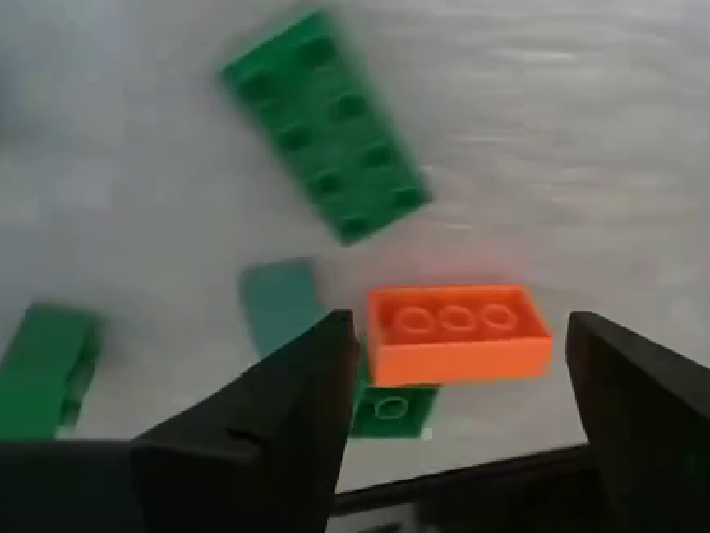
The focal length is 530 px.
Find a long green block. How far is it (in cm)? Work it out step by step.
Pixel: (285, 310)
Edge pixels: (246, 315), (316, 293)
Size in pixels = √((316 − 246)² + (315 − 293)²) = 73 px
Real size ≈ 2.7 cm
Depth = focal length × real size ÷ size in pixels = 530 × 2.7 ÷ 73 = 19.6 cm
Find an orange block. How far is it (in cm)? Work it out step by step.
Pixel: (452, 334)
Edge pixels: (457, 286), (460, 380)
Size in pixels = √((460 − 457)² + (380 − 286)²) = 94 px
Real size ≈ 3.7 cm
Depth = focal length × real size ÷ size in pixels = 530 × 3.7 ÷ 94 = 20.9 cm
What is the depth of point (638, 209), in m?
0.219
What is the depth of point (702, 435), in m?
0.061
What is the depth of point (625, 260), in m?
0.235
